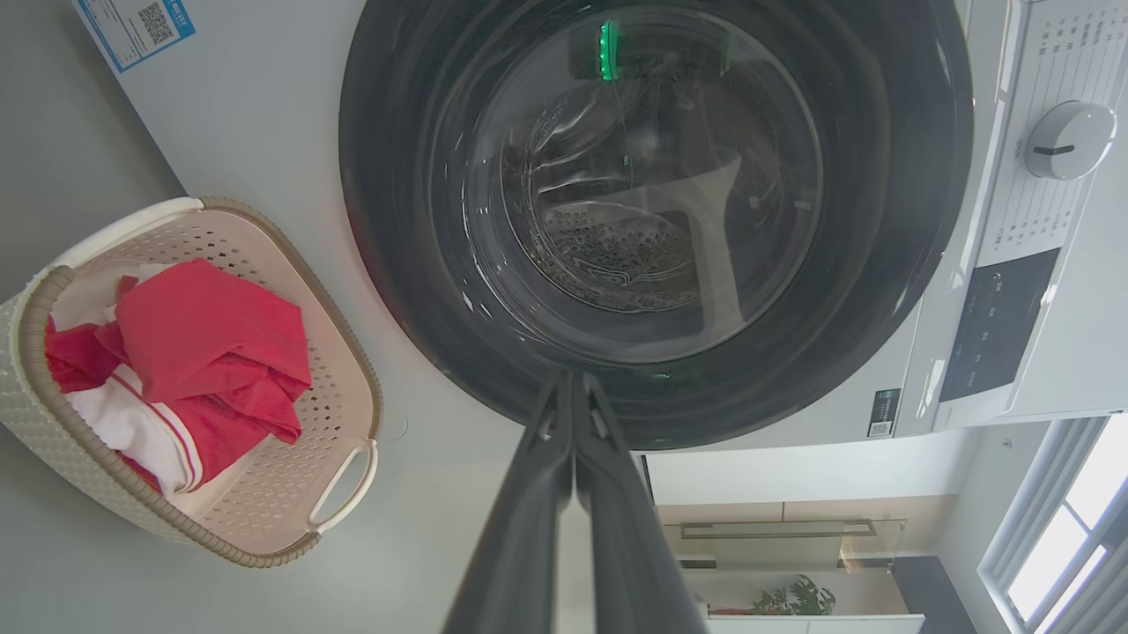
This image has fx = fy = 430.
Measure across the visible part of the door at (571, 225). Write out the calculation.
True size ~ 42.2 cm
Endpoints: (353, 225), (953, 225)
Size in the image = 953 - 353 = 600 px
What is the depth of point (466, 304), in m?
0.400
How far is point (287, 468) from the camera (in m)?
0.429
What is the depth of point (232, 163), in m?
0.341
